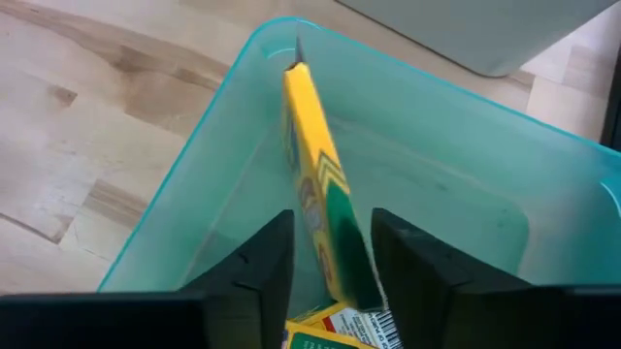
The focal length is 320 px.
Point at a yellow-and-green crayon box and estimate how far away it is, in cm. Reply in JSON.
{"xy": [322, 187], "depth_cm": 10.8}
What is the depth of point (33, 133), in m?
0.200
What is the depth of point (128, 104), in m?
0.204
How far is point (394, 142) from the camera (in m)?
0.193
